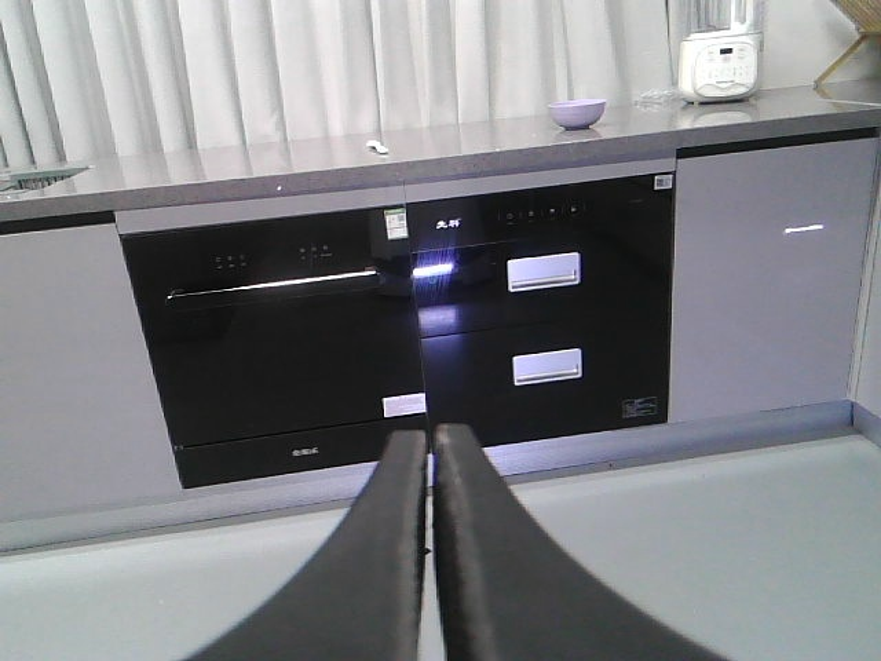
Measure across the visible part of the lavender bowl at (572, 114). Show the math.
Physical size: about 11.8 cm
Endpoints: (549, 114), (602, 114)
Size in the image = 602 - 549 = 53 px
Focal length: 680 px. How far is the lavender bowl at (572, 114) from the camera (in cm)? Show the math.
Distance from the camera = focal length * physical size / size in the image = 680 * 11.8 / 53 = 151.4 cm
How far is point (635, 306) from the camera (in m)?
1.579
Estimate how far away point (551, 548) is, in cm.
7.7
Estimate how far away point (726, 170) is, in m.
1.481
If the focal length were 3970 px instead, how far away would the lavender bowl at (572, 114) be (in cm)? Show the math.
Distance from the camera = focal length * physical size / size in the image = 3970 * 11.8 / 53 = 883.9 cm
